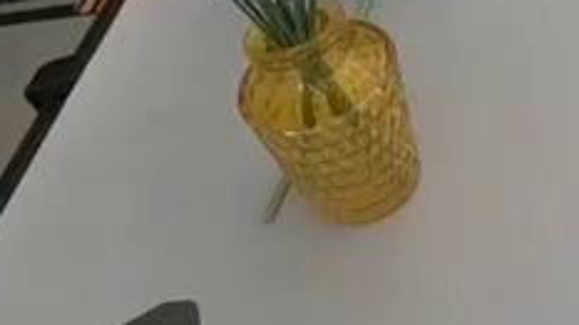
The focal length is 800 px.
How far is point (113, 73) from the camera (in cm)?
53.6
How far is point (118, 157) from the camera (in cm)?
47.6
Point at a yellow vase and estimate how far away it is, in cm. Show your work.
Location: (321, 97)
Edges: (267, 146), (400, 84)
Size in pixels = sqrt((400 - 267)**2 + (146 - 84)**2) = 147 px
Physical size ~ 6.4 cm
Depth = focal length * physical size / size in pixels = 800 * 6.4 / 147 = 34.8 cm
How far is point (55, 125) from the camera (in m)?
0.515
